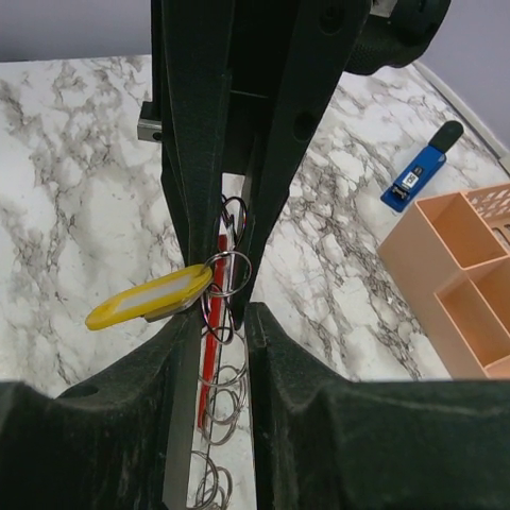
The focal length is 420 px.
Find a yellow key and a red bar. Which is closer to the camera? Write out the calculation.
Yellow key: at (156, 300), depth ≈ 13.4 cm
Red bar: at (215, 313), depth ≈ 15.9 cm
Comparison: 13.4 < 15.9
Answer: yellow key
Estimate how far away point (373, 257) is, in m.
0.48
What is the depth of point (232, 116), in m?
0.16
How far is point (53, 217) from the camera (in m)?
0.43
